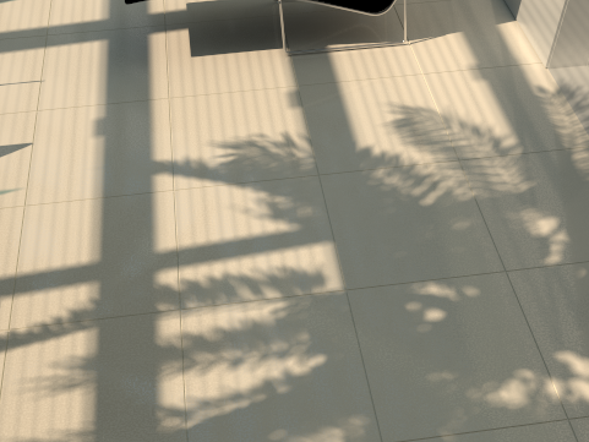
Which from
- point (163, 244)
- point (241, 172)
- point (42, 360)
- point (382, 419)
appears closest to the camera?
point (382, 419)

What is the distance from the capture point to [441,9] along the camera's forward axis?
8236 mm

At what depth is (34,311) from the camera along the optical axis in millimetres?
5464

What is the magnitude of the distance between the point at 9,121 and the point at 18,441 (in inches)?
117

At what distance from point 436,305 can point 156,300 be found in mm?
1392

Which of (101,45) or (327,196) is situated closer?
(327,196)

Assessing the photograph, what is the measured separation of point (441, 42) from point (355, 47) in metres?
0.59

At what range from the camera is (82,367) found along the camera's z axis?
5060mm

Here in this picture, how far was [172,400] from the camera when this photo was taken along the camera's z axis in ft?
15.8

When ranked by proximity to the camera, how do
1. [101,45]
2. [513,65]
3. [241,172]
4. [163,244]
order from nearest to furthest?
1. [163,244]
2. [241,172]
3. [513,65]
4. [101,45]

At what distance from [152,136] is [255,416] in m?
2.67

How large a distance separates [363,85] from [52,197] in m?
2.16

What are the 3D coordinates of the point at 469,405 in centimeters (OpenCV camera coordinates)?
(76, 79, 462)

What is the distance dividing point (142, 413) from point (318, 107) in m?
2.91

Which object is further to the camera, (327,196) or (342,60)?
(342,60)

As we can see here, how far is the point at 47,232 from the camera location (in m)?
6.07

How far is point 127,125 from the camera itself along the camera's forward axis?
704 cm

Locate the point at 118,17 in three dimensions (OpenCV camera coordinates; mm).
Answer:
(-1239, -1394, 8429)

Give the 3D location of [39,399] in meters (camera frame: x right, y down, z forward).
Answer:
(-1.15, 0.80, 4.89)

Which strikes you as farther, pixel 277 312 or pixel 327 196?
pixel 327 196

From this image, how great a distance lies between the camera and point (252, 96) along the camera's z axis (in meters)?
7.27

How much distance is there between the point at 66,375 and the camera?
5023 millimetres

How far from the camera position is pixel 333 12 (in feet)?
27.2
